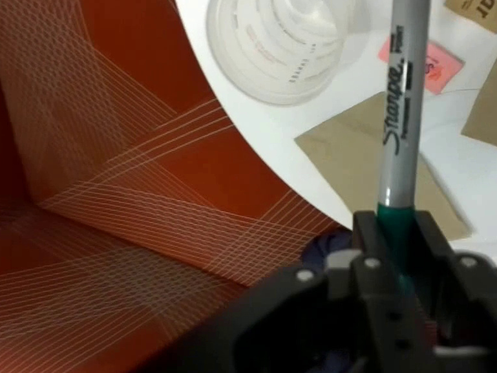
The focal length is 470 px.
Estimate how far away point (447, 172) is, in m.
0.447
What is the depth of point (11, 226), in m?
1.137
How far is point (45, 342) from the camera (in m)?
0.994
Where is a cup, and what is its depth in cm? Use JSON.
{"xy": [274, 41], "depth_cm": 36.8}
